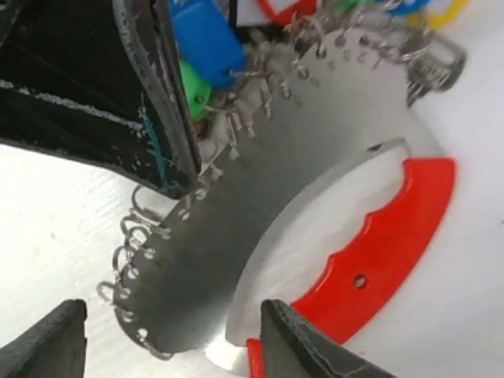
If the blue tag located at column 210, row 45's image x-coordinate (increasing rightward) were mistakenly reported using the red grip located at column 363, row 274's, would the value be too small or too large?

Too large

In a photo editor, should I drag the red grip left or right to bring it horizontally closer to the blue tag located at column 210, row 45?

Left

